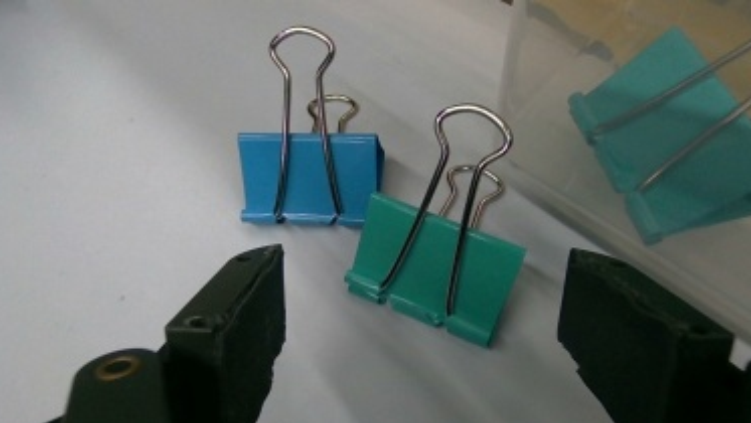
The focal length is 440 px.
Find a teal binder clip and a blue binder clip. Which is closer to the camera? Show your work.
Teal binder clip: at (699, 170), depth ~ 9.0 cm
Blue binder clip: at (313, 174), depth ~ 12.9 cm
Comparison: 9.0 < 12.9
Answer: teal binder clip
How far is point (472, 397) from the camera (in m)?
0.11
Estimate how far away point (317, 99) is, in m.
0.15
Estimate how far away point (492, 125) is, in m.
0.15
